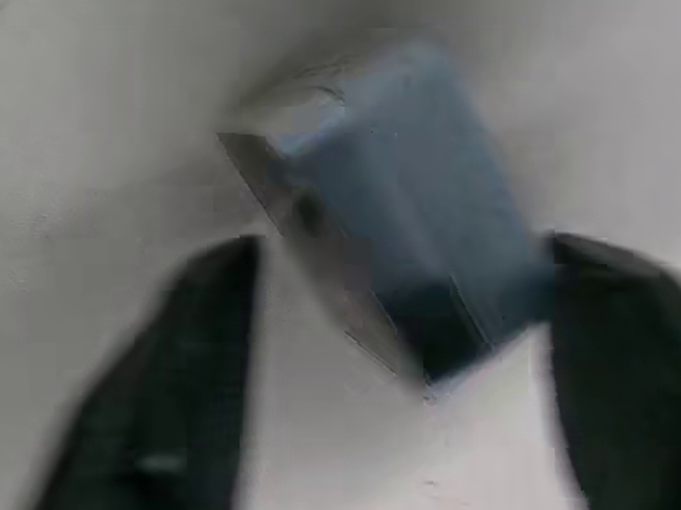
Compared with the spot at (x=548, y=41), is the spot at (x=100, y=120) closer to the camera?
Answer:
yes
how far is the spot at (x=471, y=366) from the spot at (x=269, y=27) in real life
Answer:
about 6 centimetres
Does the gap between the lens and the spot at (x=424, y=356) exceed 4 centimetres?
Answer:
yes
